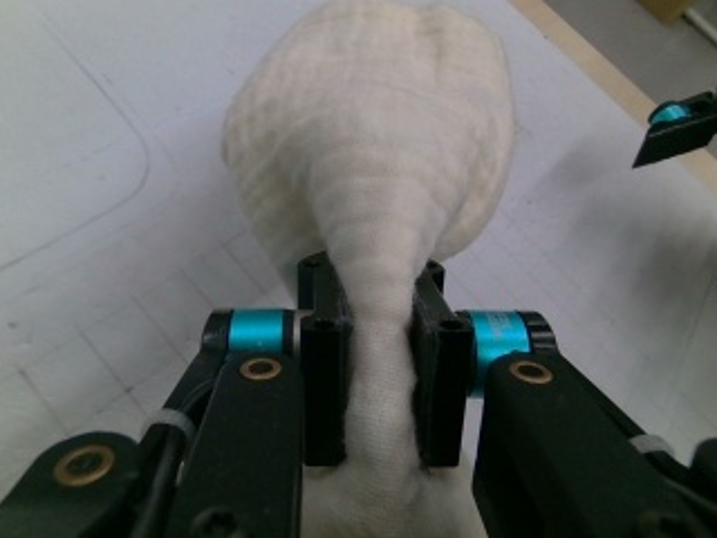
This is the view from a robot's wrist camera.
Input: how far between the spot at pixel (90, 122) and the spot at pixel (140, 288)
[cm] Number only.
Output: 7.5
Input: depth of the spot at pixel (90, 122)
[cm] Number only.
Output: 18.4
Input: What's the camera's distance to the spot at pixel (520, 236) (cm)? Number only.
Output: 26.7
